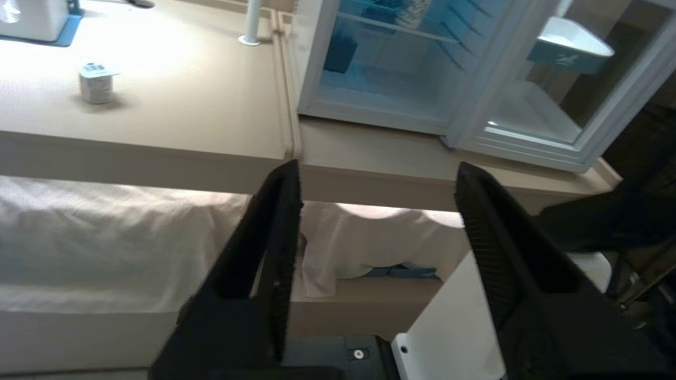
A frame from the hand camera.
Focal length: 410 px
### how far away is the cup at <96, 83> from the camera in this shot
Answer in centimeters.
71.1 cm

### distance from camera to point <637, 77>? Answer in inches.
33.3 in

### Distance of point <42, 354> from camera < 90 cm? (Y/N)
N

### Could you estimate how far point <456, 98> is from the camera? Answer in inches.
35.6 in

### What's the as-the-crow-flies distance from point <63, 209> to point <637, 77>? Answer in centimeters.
128.1 cm

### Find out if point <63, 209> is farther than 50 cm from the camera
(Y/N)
Y

